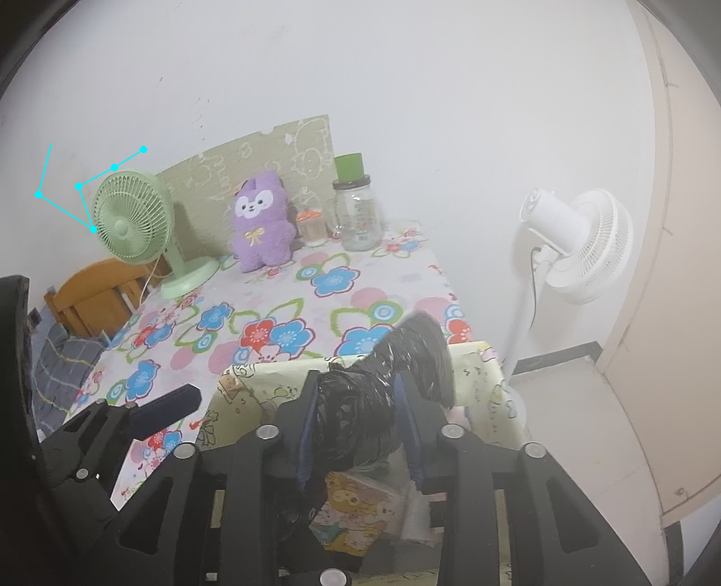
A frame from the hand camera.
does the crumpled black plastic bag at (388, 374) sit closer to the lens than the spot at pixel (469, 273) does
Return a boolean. true
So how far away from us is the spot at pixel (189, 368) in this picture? I'd estimate 34.8 cm.
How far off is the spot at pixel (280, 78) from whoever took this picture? About 43.2 cm from the camera.
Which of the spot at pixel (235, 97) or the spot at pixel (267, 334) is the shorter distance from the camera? The spot at pixel (267, 334) is nearer the lens.
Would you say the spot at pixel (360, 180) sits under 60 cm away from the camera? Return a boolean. true
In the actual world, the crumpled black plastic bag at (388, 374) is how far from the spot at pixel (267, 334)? Just about 29.3 cm.
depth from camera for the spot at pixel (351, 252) The camera is 54.2 cm from the spot at pixel (351, 252).
